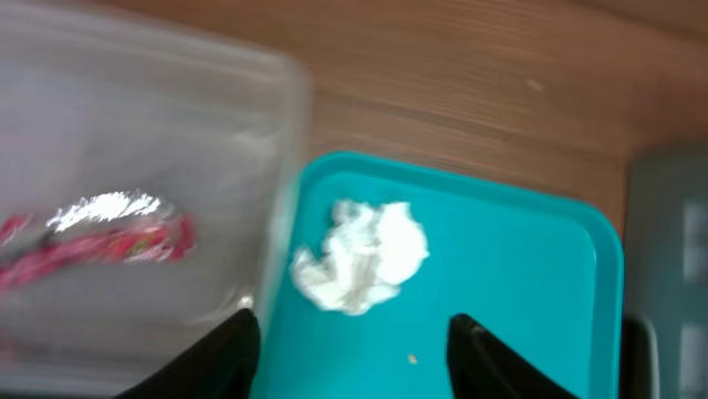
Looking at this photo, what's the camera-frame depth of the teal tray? 0.315 meters
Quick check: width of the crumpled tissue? 0.073 meters
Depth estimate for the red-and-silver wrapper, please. 0.267 meters
